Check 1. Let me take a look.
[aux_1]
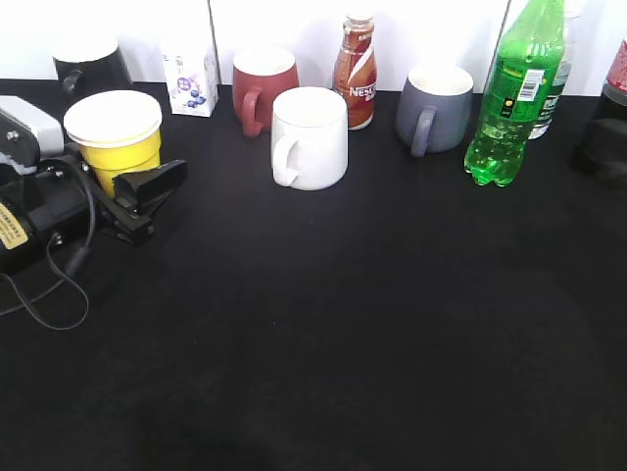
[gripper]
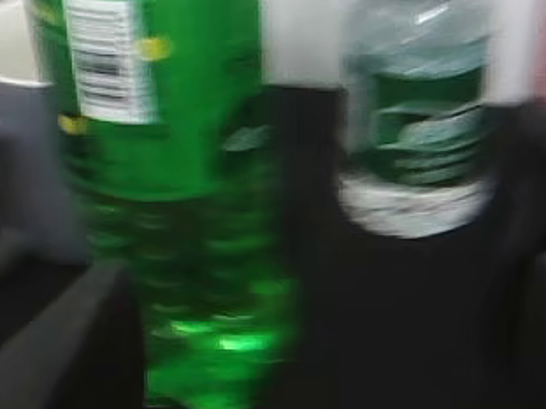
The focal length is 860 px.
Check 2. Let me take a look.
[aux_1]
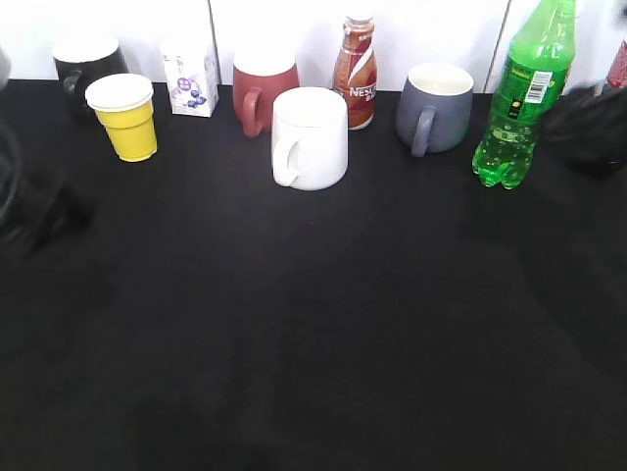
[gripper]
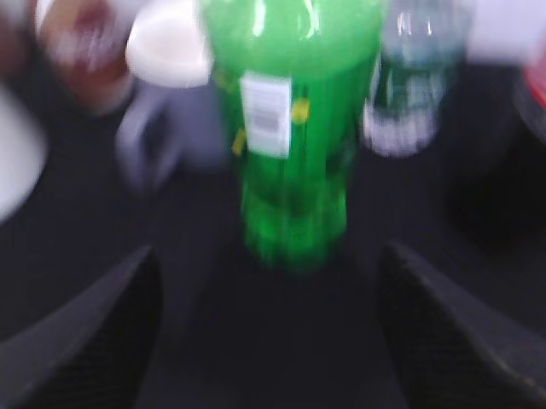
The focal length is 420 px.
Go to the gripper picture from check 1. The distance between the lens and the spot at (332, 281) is 0.396 m.
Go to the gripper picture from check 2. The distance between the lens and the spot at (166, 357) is 0.214 m.
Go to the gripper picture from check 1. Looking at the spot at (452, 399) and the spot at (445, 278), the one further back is the spot at (445, 278).
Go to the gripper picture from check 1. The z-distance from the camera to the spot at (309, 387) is 0.350 m.
